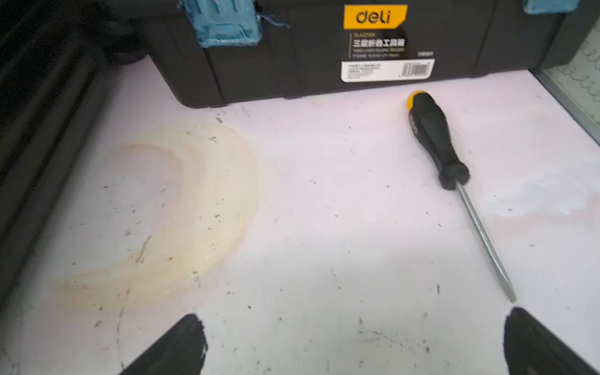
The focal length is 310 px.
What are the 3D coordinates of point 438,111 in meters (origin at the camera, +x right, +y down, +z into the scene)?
(0.108, -0.055, 0.220)

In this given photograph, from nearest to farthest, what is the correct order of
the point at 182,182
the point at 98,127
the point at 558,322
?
the point at 558,322 → the point at 182,182 → the point at 98,127

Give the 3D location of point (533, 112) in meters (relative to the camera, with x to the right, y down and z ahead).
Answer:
(0.210, -0.062, 0.240)

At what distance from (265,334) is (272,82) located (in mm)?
181

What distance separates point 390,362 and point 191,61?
233 mm

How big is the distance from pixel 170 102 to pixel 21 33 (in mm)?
103

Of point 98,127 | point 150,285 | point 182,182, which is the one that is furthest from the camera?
point 98,127

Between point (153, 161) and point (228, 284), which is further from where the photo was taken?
point (153, 161)

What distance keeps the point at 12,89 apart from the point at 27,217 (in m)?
0.072

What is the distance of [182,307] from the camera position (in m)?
0.193

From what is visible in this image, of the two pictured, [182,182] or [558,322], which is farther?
[182,182]

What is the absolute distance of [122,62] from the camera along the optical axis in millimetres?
345

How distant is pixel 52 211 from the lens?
0.806 ft

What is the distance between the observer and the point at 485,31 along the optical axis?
221 millimetres

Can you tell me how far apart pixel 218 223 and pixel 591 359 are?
225mm

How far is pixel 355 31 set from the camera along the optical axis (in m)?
0.222

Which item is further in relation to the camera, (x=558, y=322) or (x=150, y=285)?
(x=150, y=285)

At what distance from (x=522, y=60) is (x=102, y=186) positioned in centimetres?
36.4

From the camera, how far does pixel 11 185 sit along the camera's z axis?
204mm

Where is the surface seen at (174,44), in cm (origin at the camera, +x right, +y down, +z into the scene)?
(-9.0, -9.8, 23.3)

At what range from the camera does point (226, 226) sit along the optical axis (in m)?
0.219

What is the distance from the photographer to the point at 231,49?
0.237 metres

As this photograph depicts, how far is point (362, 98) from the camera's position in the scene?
27.2cm
